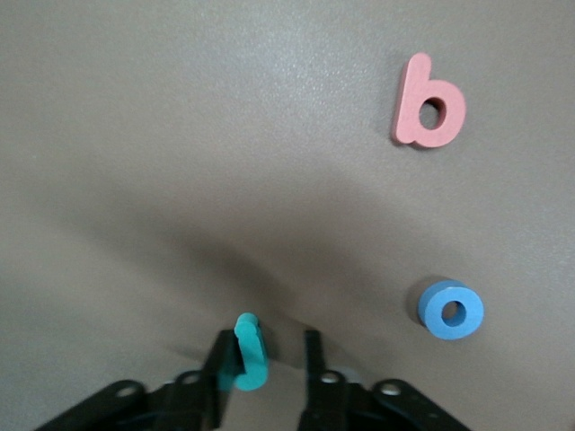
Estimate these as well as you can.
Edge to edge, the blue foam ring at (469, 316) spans 2.6 centimetres.
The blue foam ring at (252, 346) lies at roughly 15.1 centimetres from the camera.
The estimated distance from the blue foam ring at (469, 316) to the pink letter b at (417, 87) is 9.6 centimetres.
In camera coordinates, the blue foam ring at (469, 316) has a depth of 14.7 centimetres.
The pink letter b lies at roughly 12.9 centimetres from the camera.
